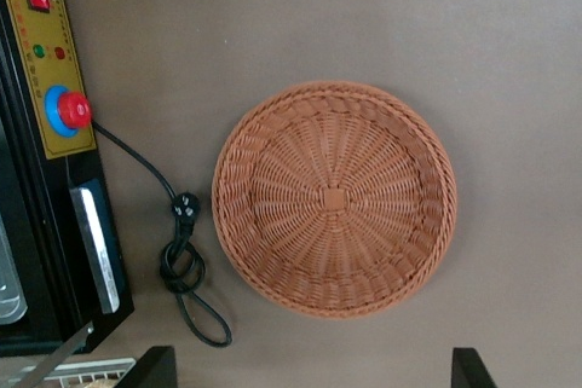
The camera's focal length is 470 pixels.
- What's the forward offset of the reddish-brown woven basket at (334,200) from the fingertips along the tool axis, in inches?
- 17.3 inches.
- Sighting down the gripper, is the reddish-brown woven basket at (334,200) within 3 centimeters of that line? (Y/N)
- Y.
